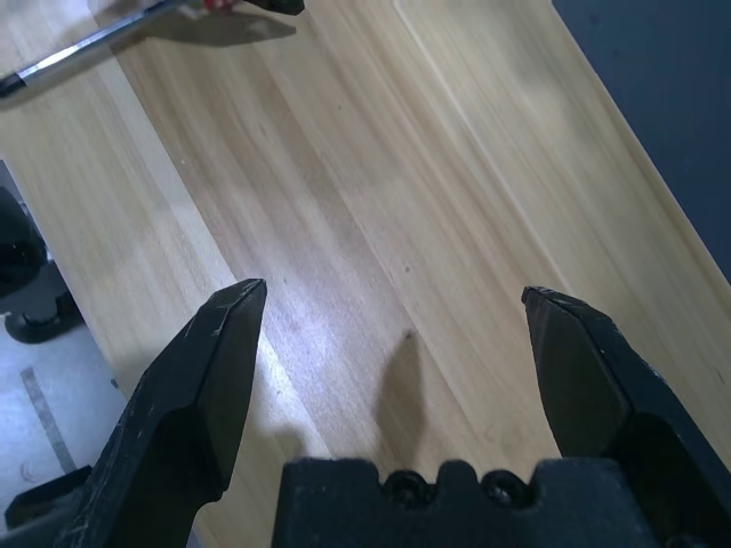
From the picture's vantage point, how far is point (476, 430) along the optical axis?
19.1 centimetres

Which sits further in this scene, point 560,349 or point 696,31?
point 696,31

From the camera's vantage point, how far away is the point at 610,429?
8.1 cm

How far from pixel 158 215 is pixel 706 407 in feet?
0.887

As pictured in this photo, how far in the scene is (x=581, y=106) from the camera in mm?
252

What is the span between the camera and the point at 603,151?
9.75 inches

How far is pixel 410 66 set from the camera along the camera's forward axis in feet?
0.754

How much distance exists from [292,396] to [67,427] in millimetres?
604

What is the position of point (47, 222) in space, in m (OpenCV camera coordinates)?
(-0.117, -0.018, 0.171)

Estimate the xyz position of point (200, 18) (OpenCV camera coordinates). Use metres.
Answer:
(-0.072, -0.115, 0.207)

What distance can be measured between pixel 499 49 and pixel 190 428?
248mm

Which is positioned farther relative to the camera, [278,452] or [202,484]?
[278,452]

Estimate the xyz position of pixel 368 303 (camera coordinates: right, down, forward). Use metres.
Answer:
(0.004, 0.014, 0.193)

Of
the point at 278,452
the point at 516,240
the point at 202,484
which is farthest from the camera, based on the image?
the point at 516,240

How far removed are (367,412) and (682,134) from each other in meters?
0.229

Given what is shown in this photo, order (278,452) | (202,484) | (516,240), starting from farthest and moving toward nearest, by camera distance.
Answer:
(516,240) > (278,452) > (202,484)

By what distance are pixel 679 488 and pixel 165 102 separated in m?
0.209

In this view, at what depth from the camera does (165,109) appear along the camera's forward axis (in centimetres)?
19.2

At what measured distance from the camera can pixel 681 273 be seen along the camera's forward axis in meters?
0.239

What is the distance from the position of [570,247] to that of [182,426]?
0.670 feet

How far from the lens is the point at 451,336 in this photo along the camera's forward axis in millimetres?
198

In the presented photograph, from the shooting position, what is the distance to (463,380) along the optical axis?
19.5 cm
